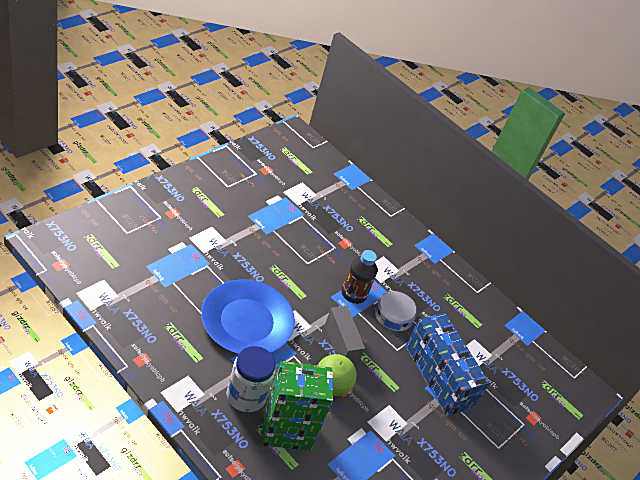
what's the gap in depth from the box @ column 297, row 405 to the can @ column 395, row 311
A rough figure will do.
0.3 m.
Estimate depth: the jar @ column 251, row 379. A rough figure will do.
1.4 m.
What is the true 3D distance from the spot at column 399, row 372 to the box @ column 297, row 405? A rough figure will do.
0.3 m.
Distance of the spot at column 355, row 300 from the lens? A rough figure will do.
1.7 m.
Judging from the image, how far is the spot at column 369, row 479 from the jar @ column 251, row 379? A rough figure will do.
0.3 m.
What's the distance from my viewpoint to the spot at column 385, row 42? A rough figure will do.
3.9 m.
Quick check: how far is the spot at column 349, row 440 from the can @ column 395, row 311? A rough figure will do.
0.3 m.
